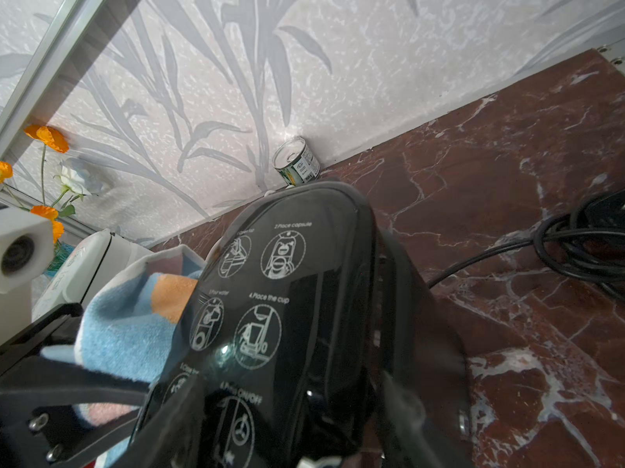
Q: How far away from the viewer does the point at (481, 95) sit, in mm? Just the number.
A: 422
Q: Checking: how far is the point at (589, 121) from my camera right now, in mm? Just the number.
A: 321
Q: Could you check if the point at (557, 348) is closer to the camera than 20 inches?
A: yes
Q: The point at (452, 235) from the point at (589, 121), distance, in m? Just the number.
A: 0.18
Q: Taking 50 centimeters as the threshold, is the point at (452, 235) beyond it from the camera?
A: no
